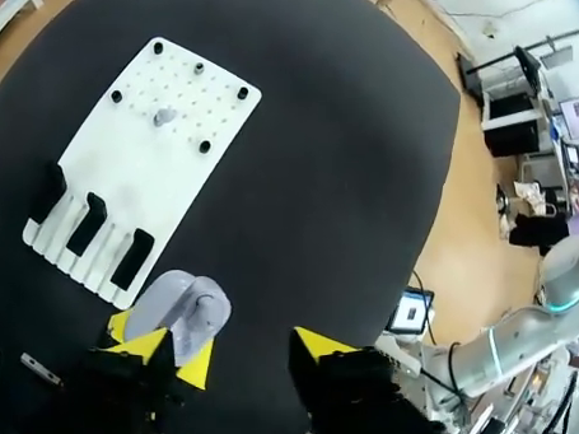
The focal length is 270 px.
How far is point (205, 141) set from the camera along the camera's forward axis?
0.862ft

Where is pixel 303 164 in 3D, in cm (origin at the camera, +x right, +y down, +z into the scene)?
(1.8, -6.3, 32.3)

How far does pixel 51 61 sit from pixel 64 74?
3.9cm

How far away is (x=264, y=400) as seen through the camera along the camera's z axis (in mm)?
300

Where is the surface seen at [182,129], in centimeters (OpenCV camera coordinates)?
(-11.2, -9.7, 26.4)

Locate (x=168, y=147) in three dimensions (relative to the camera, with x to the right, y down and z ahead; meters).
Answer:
(-0.125, -0.077, 0.259)

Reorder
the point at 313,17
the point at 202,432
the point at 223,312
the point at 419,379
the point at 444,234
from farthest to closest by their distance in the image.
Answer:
1. the point at 444,234
2. the point at 419,379
3. the point at 313,17
4. the point at 202,432
5. the point at 223,312

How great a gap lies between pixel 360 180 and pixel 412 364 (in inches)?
14.50

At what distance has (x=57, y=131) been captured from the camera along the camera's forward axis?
0.21 m

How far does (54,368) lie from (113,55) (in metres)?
0.41

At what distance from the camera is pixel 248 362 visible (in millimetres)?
294

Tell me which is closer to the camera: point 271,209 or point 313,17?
point 271,209

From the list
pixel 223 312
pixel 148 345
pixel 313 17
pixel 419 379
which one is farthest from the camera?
pixel 419 379

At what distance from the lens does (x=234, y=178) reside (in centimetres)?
29.1

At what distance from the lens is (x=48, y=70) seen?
20.0 cm

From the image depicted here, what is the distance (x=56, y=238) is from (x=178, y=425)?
286 mm

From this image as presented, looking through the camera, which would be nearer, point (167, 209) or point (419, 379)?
point (167, 209)

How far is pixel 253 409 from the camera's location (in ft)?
0.97

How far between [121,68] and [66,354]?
36.0 cm

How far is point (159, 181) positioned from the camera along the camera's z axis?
0.837 feet

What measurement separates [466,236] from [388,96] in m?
1.64

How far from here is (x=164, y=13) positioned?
0.845ft

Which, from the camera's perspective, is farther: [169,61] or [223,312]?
[169,61]
